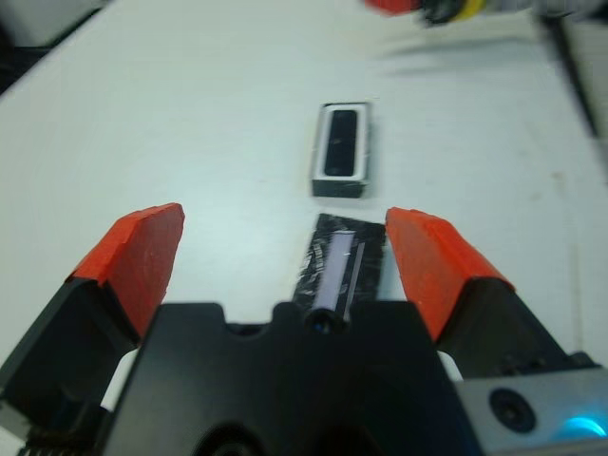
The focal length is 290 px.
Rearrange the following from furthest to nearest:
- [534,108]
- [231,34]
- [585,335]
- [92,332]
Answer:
[231,34] > [534,108] > [585,335] > [92,332]

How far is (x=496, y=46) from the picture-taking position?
35.1cm

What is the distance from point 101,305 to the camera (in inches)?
2.97

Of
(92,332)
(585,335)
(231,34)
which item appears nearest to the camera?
(92,332)

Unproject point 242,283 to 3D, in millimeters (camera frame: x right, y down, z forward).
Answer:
(-35, 35, 228)

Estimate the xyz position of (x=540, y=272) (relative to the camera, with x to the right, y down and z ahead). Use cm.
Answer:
(18.3, 2.3, 20.4)

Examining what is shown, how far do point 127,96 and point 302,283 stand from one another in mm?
379

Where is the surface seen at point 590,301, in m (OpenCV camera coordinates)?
(0.208, 0.042, 0.190)

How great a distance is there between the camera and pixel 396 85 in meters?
0.335

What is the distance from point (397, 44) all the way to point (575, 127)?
23.0cm

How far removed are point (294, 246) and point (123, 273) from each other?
0.550 feet

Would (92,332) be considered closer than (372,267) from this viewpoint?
Yes

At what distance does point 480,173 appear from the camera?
0.837 feet

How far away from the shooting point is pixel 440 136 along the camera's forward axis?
284mm

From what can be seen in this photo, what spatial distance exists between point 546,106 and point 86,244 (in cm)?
47.6

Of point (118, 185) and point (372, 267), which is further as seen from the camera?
point (118, 185)

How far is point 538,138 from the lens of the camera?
0.267m

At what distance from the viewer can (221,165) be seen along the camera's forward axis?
0.301 m

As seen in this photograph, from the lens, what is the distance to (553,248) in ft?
0.694

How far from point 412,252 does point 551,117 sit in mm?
311

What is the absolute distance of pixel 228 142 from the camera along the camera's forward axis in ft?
1.043

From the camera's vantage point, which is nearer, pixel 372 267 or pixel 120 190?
pixel 372 267

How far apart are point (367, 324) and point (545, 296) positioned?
21.7 cm
